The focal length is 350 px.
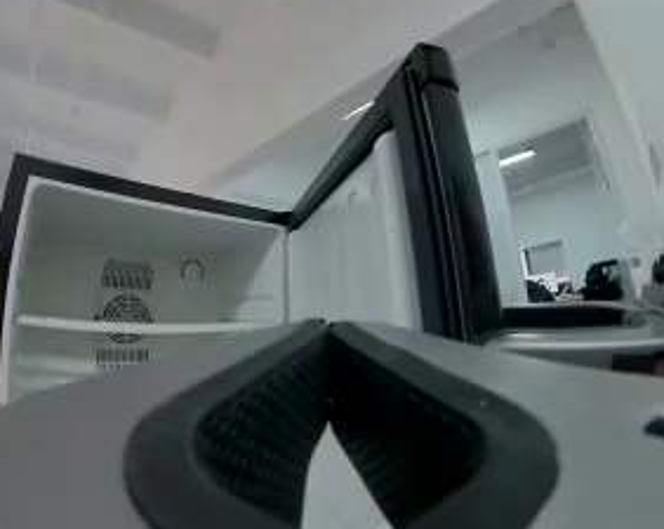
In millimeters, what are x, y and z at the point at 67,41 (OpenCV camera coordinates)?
(-2984, -2250, 2825)

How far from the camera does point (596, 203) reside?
5.335 metres

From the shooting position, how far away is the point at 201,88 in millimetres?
3466

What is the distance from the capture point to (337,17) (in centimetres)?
183.5

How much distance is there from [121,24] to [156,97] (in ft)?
4.900

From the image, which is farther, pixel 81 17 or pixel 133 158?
pixel 133 158

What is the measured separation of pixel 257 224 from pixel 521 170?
5845mm

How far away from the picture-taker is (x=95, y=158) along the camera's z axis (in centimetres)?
514.0

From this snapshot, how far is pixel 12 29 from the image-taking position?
2464 millimetres

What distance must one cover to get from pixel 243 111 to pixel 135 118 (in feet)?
9.020

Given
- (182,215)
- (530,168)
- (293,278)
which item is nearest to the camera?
(182,215)

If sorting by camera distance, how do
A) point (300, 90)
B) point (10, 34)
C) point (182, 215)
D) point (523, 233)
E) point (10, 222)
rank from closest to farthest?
point (10, 222) → point (182, 215) → point (300, 90) → point (10, 34) → point (523, 233)

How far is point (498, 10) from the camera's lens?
1170 millimetres

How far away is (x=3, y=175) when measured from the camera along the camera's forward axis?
5.111 metres

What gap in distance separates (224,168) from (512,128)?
2.751m

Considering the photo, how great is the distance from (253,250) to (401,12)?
1.572 metres

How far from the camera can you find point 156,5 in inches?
103.66

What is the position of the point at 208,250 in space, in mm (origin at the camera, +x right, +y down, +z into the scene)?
(-232, -20, 662)

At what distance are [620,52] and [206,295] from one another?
1.473 m

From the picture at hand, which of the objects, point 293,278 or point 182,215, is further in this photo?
point 293,278

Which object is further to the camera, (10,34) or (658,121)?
(10,34)

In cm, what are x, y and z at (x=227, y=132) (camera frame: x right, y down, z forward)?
(-91.1, -109.6, 282.5)

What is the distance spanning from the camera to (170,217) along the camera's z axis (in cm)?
48.0
